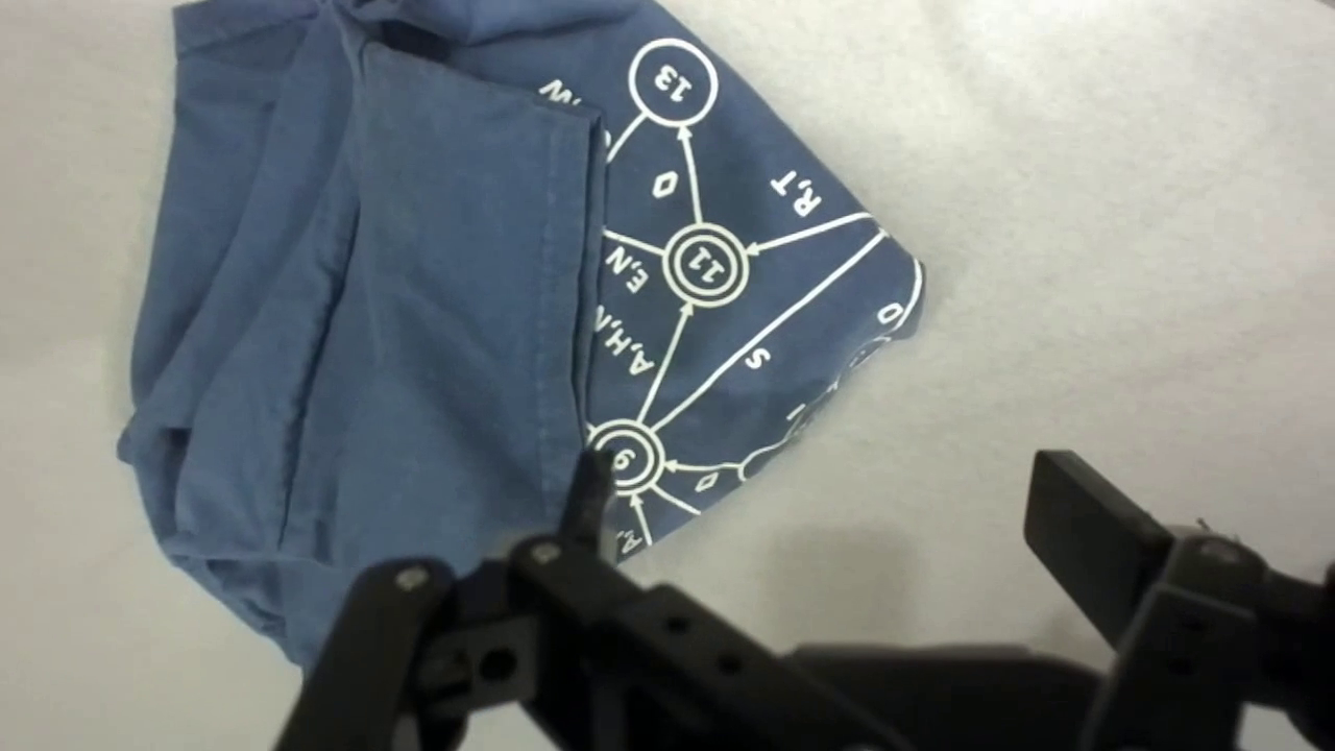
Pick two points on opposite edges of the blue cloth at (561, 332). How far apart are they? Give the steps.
Actual span ≈ 30.8 cm
Opposite edges: (137, 332), (911, 332)
Span in the image = 911 − 137 = 774 px
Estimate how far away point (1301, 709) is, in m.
0.114
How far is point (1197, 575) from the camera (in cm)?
10.8
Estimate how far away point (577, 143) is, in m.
0.256
